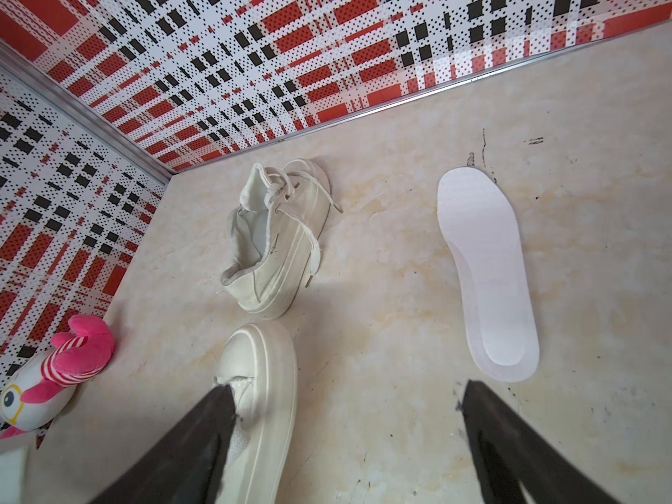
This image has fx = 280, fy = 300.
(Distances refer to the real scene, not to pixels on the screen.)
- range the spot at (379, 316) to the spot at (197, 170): 61.7 cm
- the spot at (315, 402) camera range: 33.1 cm
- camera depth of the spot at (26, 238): 57.6 cm
